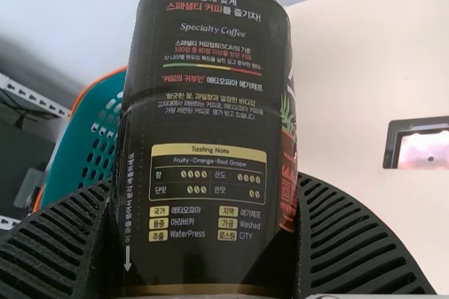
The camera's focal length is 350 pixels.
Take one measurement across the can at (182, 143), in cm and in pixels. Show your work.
Real size ≈ 5.3 cm
Edge pixels: (117, 141), (295, 147)
Apparent size = sqrt((295 - 117)^2 + (147 - 141)^2) = 178 px
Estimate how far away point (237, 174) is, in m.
0.09
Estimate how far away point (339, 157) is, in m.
0.37
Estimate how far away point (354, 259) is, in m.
0.08
